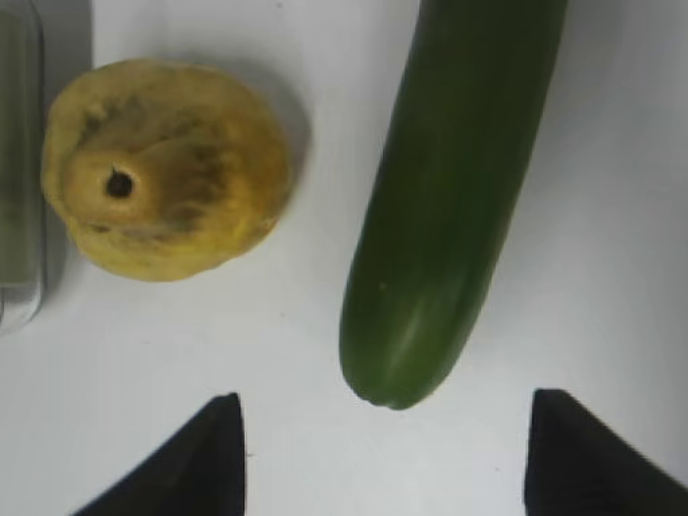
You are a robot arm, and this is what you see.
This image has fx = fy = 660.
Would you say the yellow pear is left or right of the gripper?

Left

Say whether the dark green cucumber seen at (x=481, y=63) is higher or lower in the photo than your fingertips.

Higher

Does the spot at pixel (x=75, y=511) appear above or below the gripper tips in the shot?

Below

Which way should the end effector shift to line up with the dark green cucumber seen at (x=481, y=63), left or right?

Right

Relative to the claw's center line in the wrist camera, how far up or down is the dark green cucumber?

Up: 5.7 cm

